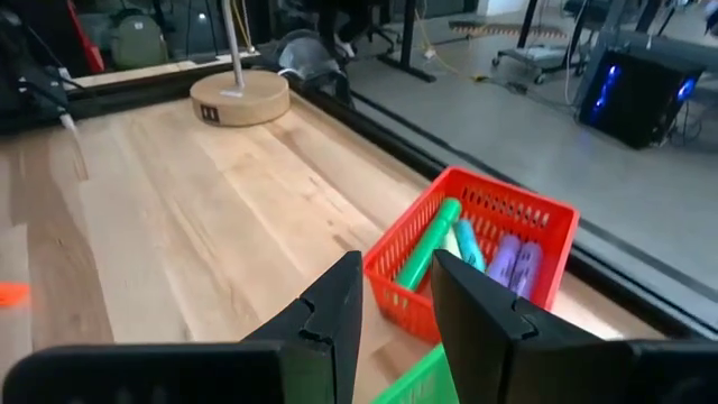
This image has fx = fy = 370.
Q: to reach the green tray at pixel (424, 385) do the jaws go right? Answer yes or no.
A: Yes
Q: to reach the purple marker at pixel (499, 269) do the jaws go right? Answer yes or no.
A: Yes
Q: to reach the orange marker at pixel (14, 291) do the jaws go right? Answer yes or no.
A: No
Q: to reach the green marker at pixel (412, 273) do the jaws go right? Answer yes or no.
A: Yes
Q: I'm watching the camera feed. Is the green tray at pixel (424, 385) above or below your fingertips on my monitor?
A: In the photo, the green tray at pixel (424, 385) is below the fingertips.
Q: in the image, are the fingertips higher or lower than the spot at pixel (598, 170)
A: The fingertips are lower in the image.
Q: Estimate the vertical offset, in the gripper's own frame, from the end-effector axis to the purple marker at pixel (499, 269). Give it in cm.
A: It's 8.3 centimetres down in the gripper's frame.
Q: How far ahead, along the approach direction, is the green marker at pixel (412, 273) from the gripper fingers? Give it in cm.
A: Roughly 14.1 centimetres ahead of the tips.
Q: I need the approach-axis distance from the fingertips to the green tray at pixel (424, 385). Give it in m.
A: Something like 0.046 metres.
